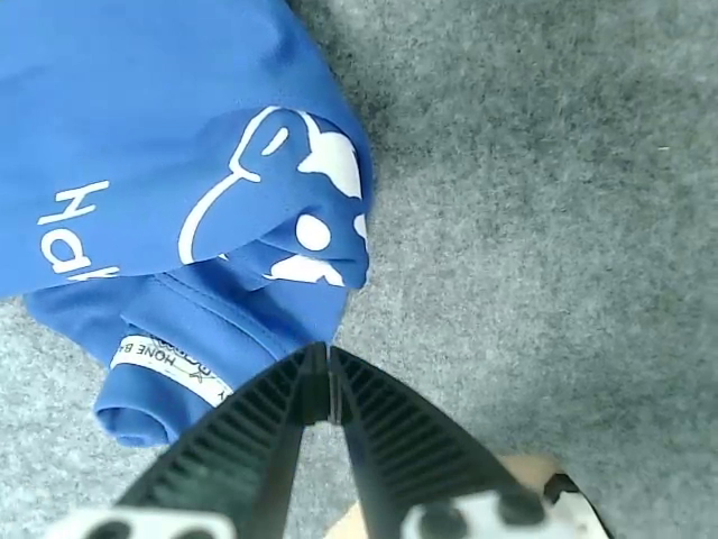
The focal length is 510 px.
Give me the depth of the label seen at (x=169, y=362). -> 18.2 cm
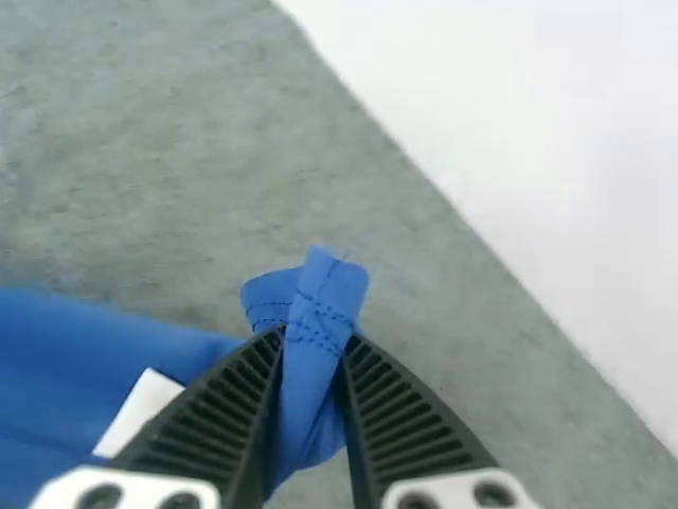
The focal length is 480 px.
Give me the depth of the blue shirt seen at (x=314, y=308). -> 12.1 cm
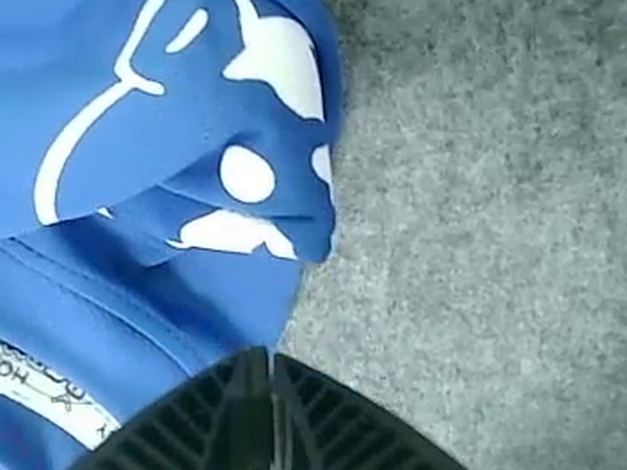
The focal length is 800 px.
Give me the depth of the white label seen at (x=18, y=380). -> 18.2 cm
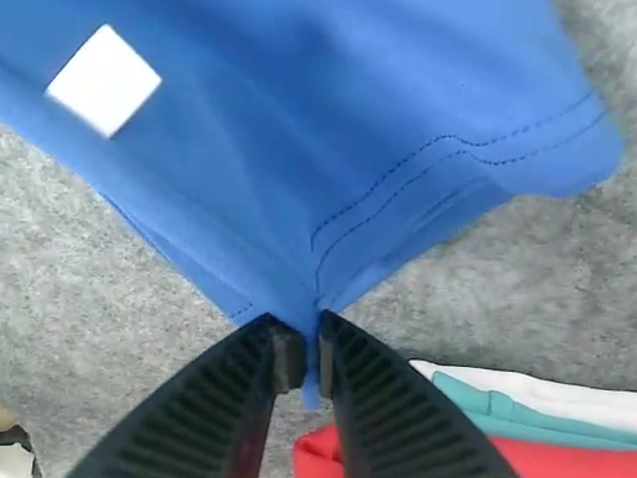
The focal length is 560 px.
Give me the depth of the white shirt seen at (x=579, y=392). -> 19.7 cm
